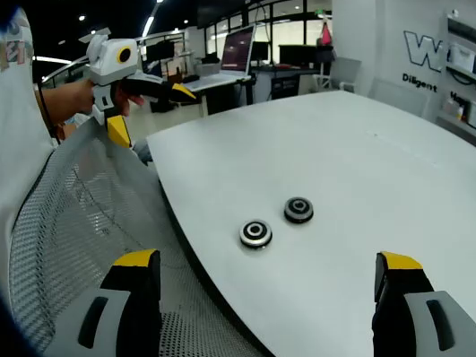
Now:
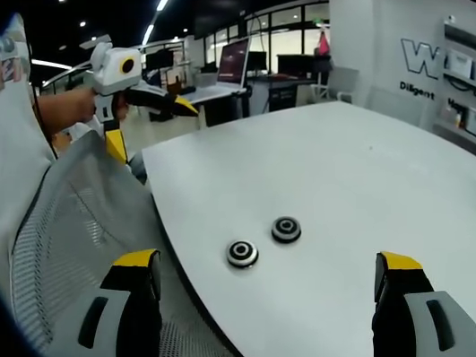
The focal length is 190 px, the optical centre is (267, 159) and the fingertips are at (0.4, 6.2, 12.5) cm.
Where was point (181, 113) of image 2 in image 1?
[181, 101]
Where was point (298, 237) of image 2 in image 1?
[311, 217]
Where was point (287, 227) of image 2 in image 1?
[300, 207]
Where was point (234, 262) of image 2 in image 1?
[247, 242]
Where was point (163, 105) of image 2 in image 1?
[161, 93]
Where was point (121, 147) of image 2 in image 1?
[124, 132]
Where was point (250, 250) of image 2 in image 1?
[264, 230]
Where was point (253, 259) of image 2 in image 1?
[267, 239]
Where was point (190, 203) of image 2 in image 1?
[198, 186]
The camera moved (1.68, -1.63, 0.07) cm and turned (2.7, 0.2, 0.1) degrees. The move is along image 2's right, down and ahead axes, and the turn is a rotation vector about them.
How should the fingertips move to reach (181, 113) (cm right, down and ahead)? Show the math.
Match in image 1: (181, 101)
Lens distortion: too large to triangulate
Depth ≈ 27.7 cm
Right of the camera ≈ -13.9 cm
Down from the camera ≈ -7.4 cm
From the fingertips = (right, down, depth) - fingertips = (-13.9, -7.4, 27.7) - (0.4, 6.2, 12.5) = (-14.3, -13.6, 15.2) cm
Between the fingers? no
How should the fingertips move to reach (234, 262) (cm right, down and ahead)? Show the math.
Match in image 1: (247, 242)
Lens distortion: too large to triangulate
Depth ≈ 21.2 cm
Right of the camera ≈ -4.2 cm
Down from the camera ≈ 13.0 cm
From the fingertips = (right, down, depth) - fingertips = (-4.2, 13.0, 21.2) - (0.4, 6.2, 12.5) = (-4.6, 6.8, 8.7) cm
Between the fingers? no
